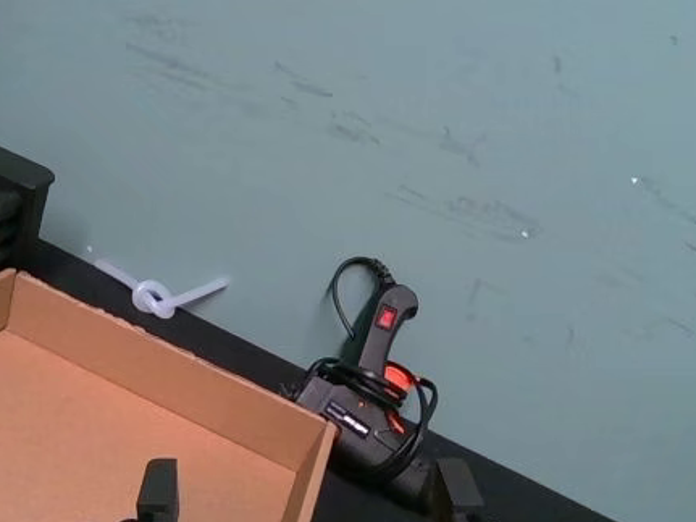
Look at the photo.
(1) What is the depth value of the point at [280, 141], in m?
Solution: 0.40 m
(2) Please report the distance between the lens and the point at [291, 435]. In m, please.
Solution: 0.34 m
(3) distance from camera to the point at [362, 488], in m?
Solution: 0.36 m
